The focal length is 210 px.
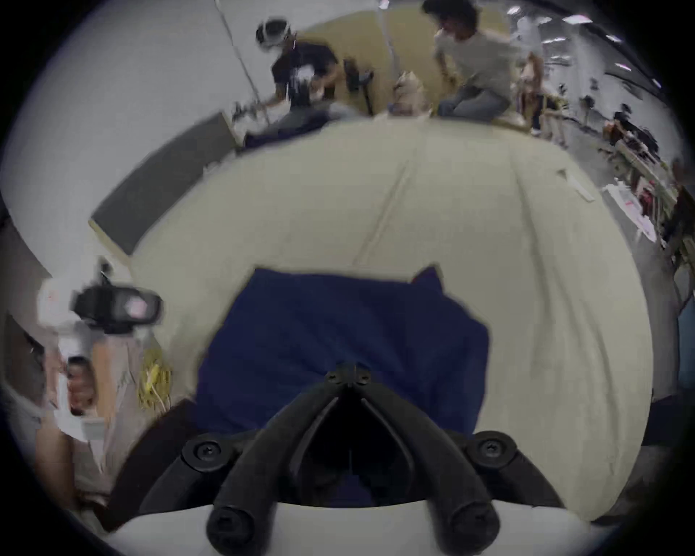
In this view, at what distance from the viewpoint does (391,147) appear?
514mm

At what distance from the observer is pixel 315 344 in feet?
0.736

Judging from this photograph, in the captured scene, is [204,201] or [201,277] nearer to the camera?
[201,277]

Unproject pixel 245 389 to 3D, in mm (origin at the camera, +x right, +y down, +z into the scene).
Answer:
(-122, 132, 204)

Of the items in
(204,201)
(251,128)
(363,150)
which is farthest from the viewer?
(251,128)

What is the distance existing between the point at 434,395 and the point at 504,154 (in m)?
0.632

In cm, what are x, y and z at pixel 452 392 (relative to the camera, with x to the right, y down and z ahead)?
(9.8, 10.7, 15.7)

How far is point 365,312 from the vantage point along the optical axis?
0.749 ft

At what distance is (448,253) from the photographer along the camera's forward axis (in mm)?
258

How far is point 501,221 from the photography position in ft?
0.879

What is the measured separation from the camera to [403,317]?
214mm

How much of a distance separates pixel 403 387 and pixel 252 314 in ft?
0.714

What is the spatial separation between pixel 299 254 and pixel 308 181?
0.848ft

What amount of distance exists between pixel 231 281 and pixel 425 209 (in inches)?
14.12

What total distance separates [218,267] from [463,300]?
16.73 inches

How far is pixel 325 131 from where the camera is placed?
2.612 ft

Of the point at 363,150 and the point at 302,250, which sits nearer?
the point at 302,250

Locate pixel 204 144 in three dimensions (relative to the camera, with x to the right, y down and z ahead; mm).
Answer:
(-989, -927, 996)

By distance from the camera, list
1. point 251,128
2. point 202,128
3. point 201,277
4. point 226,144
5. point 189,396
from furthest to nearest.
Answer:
point 251,128 > point 226,144 > point 202,128 > point 201,277 > point 189,396

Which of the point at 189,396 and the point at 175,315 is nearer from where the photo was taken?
the point at 189,396

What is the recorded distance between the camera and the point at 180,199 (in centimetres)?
94.4

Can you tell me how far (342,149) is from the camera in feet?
1.889

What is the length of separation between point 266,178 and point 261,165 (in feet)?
0.642
